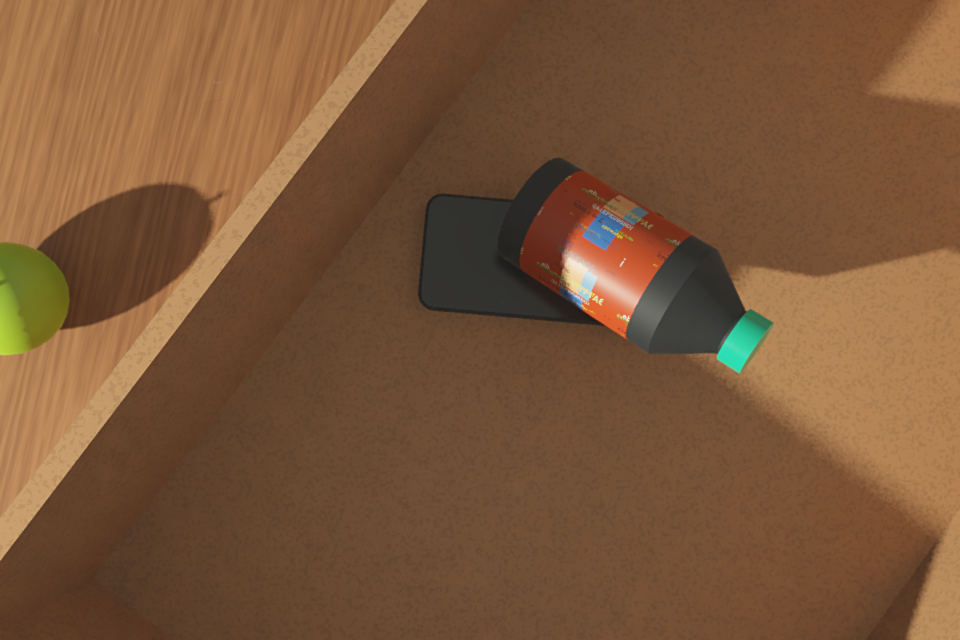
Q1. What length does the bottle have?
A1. 14.1cm

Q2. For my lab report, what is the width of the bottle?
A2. 6.0cm

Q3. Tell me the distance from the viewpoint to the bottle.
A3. 43.0cm

